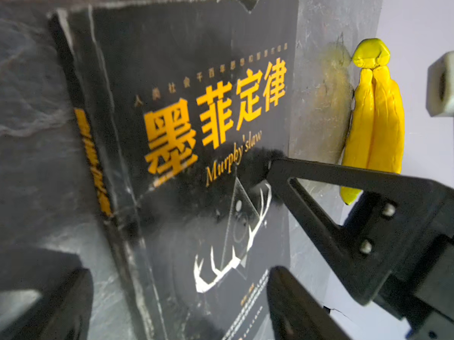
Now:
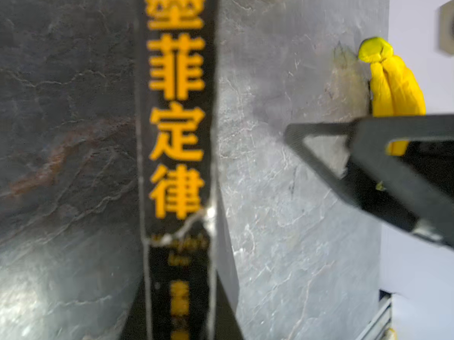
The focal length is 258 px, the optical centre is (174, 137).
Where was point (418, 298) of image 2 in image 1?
[355, 316]
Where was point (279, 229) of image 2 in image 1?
hidden
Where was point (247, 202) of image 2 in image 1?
hidden
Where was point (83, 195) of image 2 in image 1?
out of view
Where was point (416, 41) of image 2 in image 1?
[394, 63]
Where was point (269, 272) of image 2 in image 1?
hidden
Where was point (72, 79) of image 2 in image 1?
out of view
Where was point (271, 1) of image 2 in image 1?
out of view
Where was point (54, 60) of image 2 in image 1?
out of view
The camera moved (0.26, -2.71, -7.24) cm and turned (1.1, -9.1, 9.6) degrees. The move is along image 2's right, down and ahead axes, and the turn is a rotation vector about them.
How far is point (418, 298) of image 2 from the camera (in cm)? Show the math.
Match in image 1: (355, 316)
Lens distortion: small, but non-square pixels can throw off triangulation
Depth by eye ~ 51.3 cm
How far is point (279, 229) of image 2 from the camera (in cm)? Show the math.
Match in image 1: hidden, so can't triangulate
Depth by eye ~ 26.7 cm
